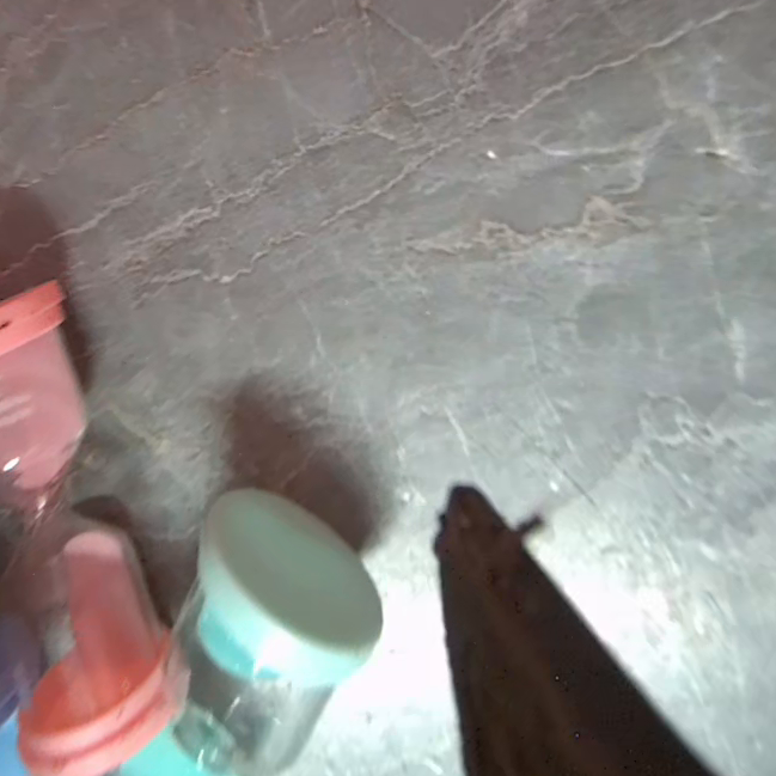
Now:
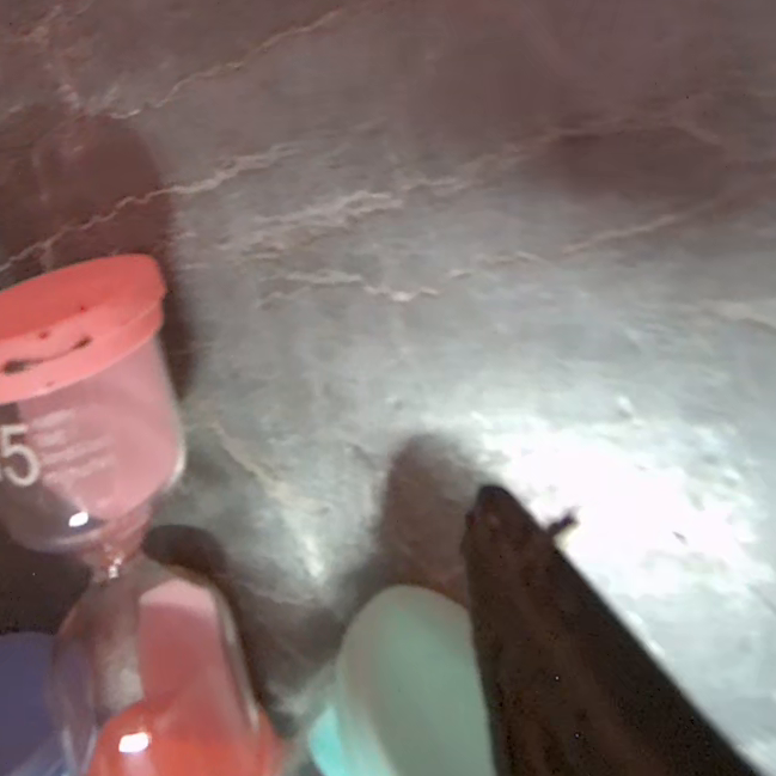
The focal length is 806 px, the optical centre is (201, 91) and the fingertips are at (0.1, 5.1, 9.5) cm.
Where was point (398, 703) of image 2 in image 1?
[246, 556]
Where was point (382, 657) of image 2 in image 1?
[231, 527]
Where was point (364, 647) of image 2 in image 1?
[217, 523]
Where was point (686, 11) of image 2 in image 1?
[364, 61]
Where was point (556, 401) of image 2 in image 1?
[331, 332]
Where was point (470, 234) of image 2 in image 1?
[263, 226]
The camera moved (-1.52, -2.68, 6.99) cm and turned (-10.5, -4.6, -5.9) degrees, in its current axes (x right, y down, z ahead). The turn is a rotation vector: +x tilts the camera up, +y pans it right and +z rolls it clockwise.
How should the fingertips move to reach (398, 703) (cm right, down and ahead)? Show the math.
Match in image 1: (246, 556)
Lens distortion: small
With the camera's turn undone = (246, 556) rotated by (10.5, 4.6, 5.9) degrees = (268, 383)
Shift in y = 383 - 703 = -320 px
Pixels from centre = 383 - 91 = 292 px
Depth = (focal length * move down - pixels from centre * move ahead) / shift = (806 * (-2.68) - 292 * 6.99) / (-320) = (-2160.08 - 2041.08) / (-320) = -4201.16 / (-320) = 13.1 cm
Right of the camera: about 3.2 cm
Down from the camera: about 9.3 cm
Offset = (right, down, depth) - fingertips = (3.2, 9.3, 13.1) - (0.1, 5.1, 9.5) = (3.1, 4.2, 3.6) cm
Between the fingers? no
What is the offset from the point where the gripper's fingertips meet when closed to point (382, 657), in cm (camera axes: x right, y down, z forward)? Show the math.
Match in image 1: (231, 527)
Lens distortion: small
With the camera's turn undone = (231, 527) rotated by (10.5, 4.6, 5.9) degrees = (257, 357)
Shift in y = 357 - 657 = -300 px
Pixels from centre = 357 - 91 = 266 px
Depth = (focal length * move down - pixels from centre * move ahead) / shift = (806 * (-2.68) - 266 * 6.99) / (-300) = (-2160.08 - 1859.34) / (-300) = -4019.42 / (-300) = 13.4 cm
Right of the camera: about 3.0 cm
Down from the camera: about 8.8 cm
Offset = (right, down, depth) - fingertips = (3.0, 8.8, 13.4) - (0.1, 5.1, 9.5) = (2.9, 3.7, 3.9) cm
Between the fingers? no
